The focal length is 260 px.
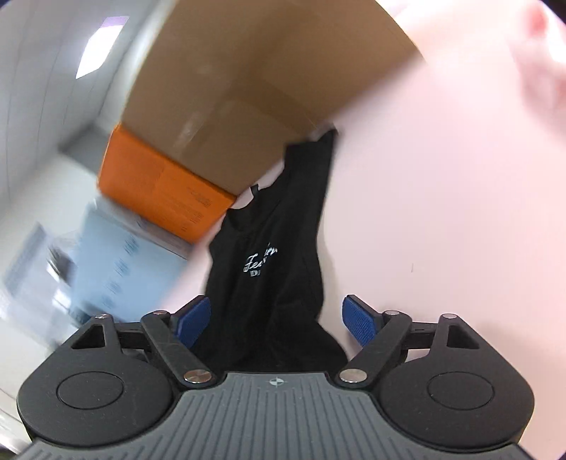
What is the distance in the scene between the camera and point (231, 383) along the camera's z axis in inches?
2.18

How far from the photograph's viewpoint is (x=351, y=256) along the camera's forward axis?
7.97 inches

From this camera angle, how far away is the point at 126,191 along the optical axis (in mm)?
484

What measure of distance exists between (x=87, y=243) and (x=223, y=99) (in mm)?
461

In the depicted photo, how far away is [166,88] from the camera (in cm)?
31.0

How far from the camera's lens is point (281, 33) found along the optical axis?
0.236 metres

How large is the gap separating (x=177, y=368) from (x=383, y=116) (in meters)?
0.285

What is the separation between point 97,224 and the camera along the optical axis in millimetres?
494

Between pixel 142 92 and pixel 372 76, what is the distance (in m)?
0.318

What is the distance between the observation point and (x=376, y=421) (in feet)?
0.137

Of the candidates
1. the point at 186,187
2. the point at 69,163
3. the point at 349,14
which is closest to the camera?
the point at 349,14

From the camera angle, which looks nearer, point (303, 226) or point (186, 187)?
point (303, 226)

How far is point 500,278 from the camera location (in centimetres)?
10.0

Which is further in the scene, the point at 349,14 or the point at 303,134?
the point at 303,134

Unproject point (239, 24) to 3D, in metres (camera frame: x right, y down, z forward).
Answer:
(-0.041, -0.244, 0.230)

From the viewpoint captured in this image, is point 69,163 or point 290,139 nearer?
point 290,139

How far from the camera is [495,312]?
95 mm

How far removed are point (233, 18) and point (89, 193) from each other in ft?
11.537

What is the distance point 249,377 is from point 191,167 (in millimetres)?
444

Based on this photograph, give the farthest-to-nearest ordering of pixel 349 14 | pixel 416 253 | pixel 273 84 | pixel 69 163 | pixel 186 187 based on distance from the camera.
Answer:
pixel 69 163, pixel 186 187, pixel 273 84, pixel 349 14, pixel 416 253

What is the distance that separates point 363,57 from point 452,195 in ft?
0.674

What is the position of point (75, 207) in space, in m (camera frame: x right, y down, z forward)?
(-2.460, -0.379, 2.592)

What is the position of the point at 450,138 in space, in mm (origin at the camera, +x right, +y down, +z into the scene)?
(136, -78, 164)
